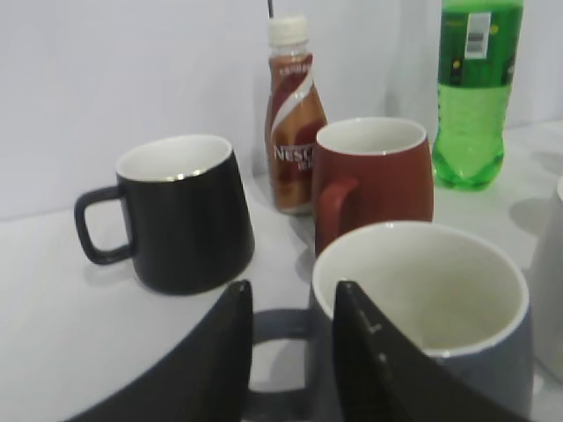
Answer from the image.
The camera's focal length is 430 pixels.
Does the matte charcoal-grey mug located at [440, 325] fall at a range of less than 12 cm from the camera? No
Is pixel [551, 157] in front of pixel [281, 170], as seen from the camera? No
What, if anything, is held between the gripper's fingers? Nothing can be seen held between the fingertips, though they overlap the handle of the nearest grey mug in the view.
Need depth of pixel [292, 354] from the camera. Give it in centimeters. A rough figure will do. 24 cm
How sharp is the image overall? The image is somewhat soft and slightly blurry, though the main objects are still easy to make out.
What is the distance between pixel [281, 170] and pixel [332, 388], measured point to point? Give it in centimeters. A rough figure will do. 23 cm
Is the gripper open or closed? The gripper is slightly open, with a narrow gap between its two dark fingers.
